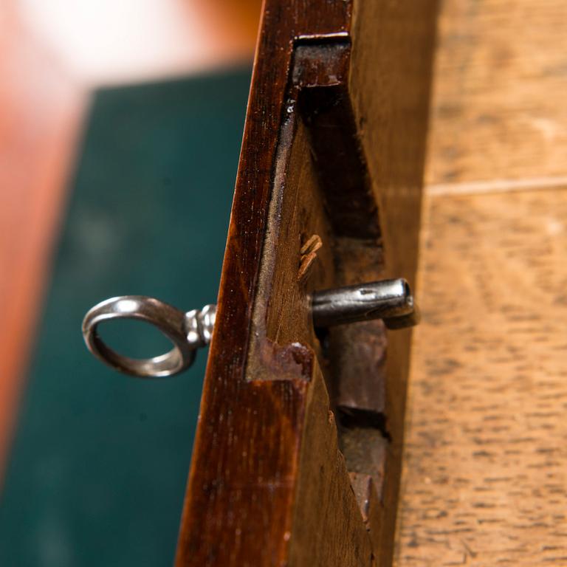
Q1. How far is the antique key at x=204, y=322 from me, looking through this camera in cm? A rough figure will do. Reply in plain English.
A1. Close to 20 cm.

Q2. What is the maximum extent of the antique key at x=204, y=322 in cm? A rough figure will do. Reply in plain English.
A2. Roughly 5 cm at its longest.

